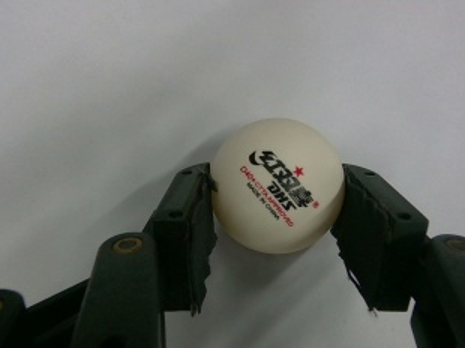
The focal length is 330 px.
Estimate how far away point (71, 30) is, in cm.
12.2
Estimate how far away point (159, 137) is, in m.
0.118
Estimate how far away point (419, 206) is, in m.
0.119
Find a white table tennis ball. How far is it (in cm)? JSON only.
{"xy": [276, 164], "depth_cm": 7.2}
